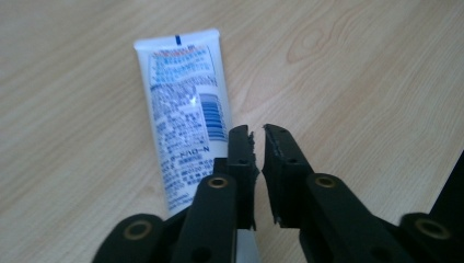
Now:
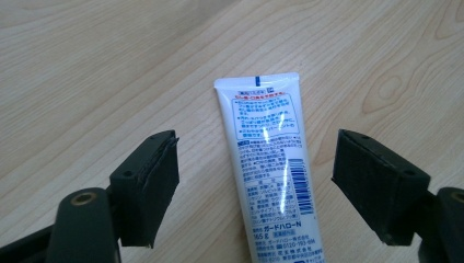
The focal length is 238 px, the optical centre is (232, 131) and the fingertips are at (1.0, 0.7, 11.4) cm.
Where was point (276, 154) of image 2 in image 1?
[187, 91]
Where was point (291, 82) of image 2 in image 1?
[212, 39]
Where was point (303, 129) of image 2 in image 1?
[222, 74]
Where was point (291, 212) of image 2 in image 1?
[199, 138]
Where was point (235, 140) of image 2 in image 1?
[149, 86]
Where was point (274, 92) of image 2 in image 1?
[194, 48]
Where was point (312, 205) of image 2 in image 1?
[226, 135]
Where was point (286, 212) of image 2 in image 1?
[193, 139]
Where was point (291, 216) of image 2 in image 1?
[198, 142]
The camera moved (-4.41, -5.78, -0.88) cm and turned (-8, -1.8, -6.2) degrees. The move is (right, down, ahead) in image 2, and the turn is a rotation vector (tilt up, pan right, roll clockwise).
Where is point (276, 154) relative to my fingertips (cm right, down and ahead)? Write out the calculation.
In image 1: (187, 91)
Lens distortion: small
Corrected for the turn = (187, 91) rotated by (8, 1.8, 6.2) degrees = (200, 52)
Shift in y = 52 - 154 = -102 px
Pixels from centre = 52 - 131 = -79 px
Depth = (focal length * move down - pixels from centre * move ahead) / shift = (238 * (-5.78) - (-79) * (-0.88)) / (-102) = (-1375.64 - 69.52) / (-102) = -1445.16 / (-102) = 14.2 cm
Right of the camera = (x - centre x) * depth / focal length = (276 - 232) * 14.2 / 238 = 2.6 cm
Down from the camera = (y - centre y) * depth / focal length = (154 - 131) * 14.2 / 238 = 1.4 cm
Offset = (right, down, depth) - fingertips = (2.6, 1.4, 14.2) - (1.0, 0.7, 11.4) = (1.6, 0.7, 2.8) cm
Is that point where the fingertips would close? no
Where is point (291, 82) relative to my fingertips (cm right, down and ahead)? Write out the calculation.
In image 1: (212, 39)
Lens distortion: small
Corrected for the turn = (212, 39) rotated by (8, 1.8, 6.2) degrees = (231, -3)
Shift in y = -3 - 82 = -85 px
Pixels from centre = -3 - 131 = -134 px
Depth = (focal length * move down - pixels from centre * move ahead) / shift = (238 * (-5.78) - (-134) * (-0.88)) / (-85) = (-1375.64 - 117.92) / (-85) = -1493.56 / (-85) = 17.6 cm
Right of the camera = (x - centre x) * depth / focal length = (291 - 232) * 17.6 / 238 = 4.4 cm
Down from the camera = (y - centre y) * depth / focal length = (82 - 131) * 17.6 / 238 = -3.6 cm
Offset = (right, down, depth) - fingertips = (4.4, -3.6, 17.6) - (1.0, 0.7, 11.4) = (3.4, -4.3, 6.2) cm
Is that point where the fingertips would close? no
